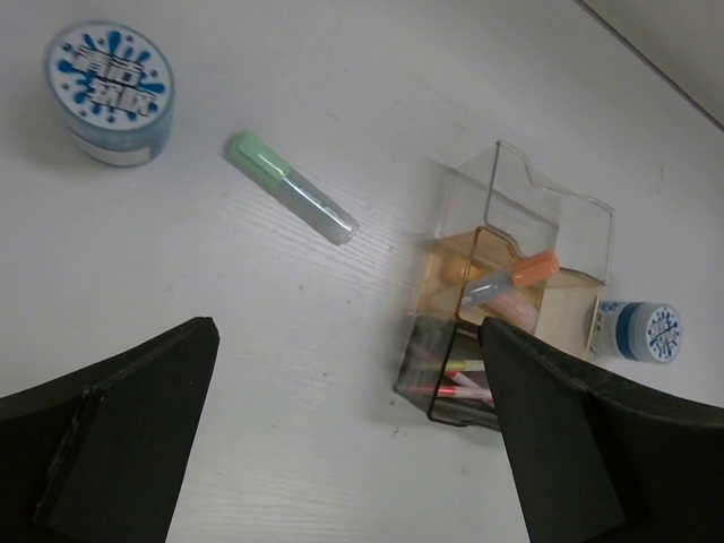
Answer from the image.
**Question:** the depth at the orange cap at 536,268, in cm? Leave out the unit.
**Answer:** 38.7

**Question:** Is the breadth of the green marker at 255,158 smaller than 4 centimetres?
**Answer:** yes

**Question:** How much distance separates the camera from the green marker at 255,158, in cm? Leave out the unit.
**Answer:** 32.6

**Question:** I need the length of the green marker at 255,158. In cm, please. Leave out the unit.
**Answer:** 11.9

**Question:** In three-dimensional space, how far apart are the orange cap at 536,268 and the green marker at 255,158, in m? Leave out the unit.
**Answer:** 0.252

